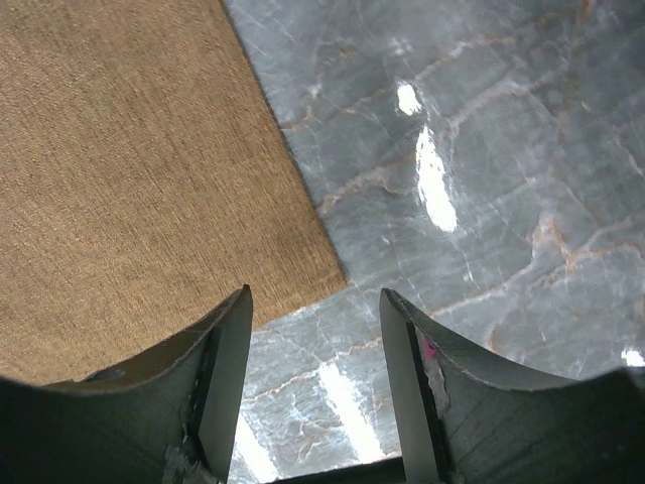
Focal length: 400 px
How much distance separates the camera from pixel (80,114)?
=> 16.0 centimeters.
Work out how far pixel (418,143) is from the camera's viewpoint.
=> 15.4 centimeters.
How far from the camera would you say pixel (593,84) is?
=> 14.0 centimeters.
What is the distance between the camera and pixel (223,205)?
=> 17.1 centimeters.
What is the true 3D distance from pixel (558,185) to pixel (80,114)?
=> 19.6 centimeters.
camera to pixel (154,205) distance pls
=> 17.4 centimeters.
distance camera pixel (558,185)
=> 15.5 centimeters.
